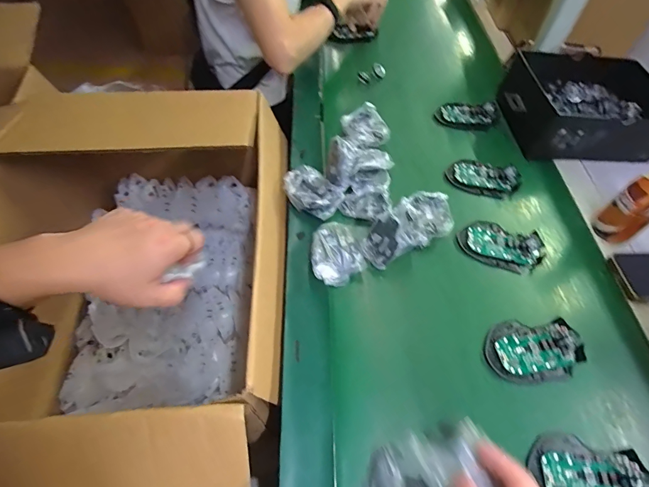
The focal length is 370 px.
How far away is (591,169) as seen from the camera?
62.2 cm

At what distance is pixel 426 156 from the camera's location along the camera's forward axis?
0.65 metres

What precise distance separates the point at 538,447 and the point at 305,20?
698mm

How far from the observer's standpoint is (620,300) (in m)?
0.48

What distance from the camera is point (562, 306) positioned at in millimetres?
488

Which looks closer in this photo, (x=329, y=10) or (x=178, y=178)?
(x=329, y=10)

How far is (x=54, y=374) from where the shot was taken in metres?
0.62

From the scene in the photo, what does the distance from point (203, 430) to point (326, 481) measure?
0.435 feet

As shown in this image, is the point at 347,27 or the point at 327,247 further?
the point at 347,27

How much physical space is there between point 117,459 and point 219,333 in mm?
327

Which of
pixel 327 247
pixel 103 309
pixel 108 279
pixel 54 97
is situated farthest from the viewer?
pixel 103 309

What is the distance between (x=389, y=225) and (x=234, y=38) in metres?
0.56

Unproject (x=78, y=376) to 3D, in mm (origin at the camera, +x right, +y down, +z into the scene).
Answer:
(-412, 224, 622)

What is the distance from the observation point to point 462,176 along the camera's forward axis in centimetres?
58.1

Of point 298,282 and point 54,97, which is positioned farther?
point 54,97

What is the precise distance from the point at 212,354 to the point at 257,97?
17.60 inches

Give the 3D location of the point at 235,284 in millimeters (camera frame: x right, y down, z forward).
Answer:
(-178, 83, 744)

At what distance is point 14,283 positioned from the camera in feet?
1.00

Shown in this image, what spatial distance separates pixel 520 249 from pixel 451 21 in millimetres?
895

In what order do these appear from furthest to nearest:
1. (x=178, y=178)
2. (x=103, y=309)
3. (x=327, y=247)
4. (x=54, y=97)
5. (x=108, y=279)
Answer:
1. (x=178, y=178)
2. (x=103, y=309)
3. (x=54, y=97)
4. (x=327, y=247)
5. (x=108, y=279)

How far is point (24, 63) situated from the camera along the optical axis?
0.83m

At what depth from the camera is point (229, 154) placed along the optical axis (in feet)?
2.39

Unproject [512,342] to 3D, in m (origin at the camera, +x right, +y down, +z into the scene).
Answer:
(0.223, 0.118, 0.422)
